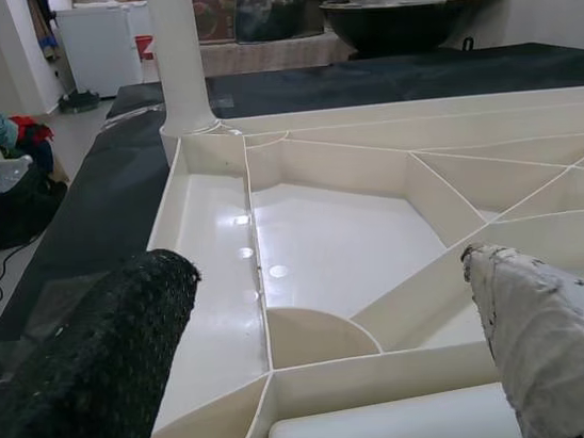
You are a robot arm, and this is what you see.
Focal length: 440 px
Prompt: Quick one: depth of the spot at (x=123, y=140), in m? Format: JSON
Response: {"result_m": 0.47}

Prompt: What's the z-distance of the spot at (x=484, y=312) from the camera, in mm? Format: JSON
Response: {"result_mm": 91}

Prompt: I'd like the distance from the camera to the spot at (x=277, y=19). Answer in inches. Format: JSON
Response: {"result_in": 47}

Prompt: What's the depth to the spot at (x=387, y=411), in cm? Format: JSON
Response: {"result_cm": 13}

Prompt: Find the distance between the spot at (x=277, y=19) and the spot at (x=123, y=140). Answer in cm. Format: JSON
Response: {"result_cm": 87}

